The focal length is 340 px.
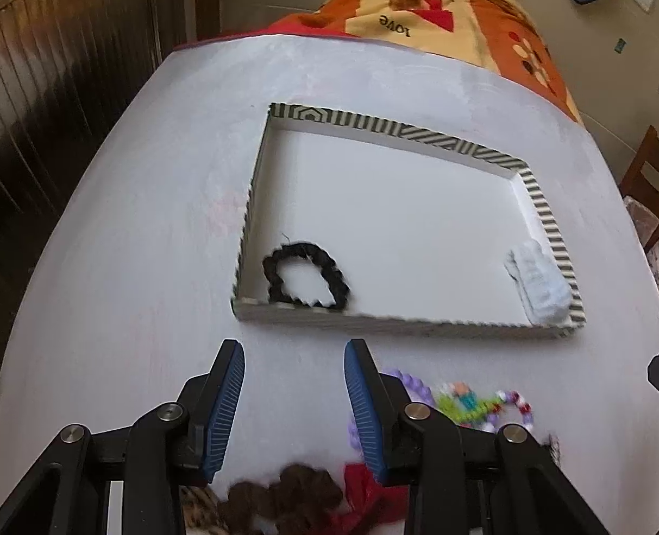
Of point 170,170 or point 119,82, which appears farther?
point 119,82

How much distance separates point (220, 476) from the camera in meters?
0.178

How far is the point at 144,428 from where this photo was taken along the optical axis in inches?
2.51

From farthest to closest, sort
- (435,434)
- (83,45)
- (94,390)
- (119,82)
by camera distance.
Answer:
(119,82) → (83,45) → (94,390) → (435,434)

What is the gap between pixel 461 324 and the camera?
229mm

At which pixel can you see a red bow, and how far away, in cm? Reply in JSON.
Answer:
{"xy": [350, 533], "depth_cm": 16.1}

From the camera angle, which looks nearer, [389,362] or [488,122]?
[389,362]

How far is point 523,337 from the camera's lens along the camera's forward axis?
0.879 feet

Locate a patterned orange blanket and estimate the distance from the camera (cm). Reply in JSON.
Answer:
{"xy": [446, 6], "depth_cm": 47.1}

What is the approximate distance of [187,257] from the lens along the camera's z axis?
0.815 feet

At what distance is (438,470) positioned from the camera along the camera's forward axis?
59mm

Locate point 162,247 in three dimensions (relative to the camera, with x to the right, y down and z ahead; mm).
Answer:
(-135, -16, 248)

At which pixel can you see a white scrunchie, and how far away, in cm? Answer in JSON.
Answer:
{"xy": [539, 284], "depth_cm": 27.4}

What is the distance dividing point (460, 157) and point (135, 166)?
1.201 ft

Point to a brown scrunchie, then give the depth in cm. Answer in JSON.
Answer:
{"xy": [290, 495], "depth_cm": 16.7}

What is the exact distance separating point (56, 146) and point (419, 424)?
0.483 m

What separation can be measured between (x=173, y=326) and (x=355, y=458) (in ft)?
0.522

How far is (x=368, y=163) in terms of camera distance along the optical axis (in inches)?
13.48

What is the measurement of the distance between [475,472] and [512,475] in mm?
13

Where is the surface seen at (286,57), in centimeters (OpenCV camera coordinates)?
(-5.0, -27.5, 37.2)

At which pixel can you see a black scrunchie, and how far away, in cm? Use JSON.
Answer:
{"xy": [306, 279], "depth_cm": 25.9}

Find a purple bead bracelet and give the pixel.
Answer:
[408,381]

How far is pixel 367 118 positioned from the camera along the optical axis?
33.3 centimetres
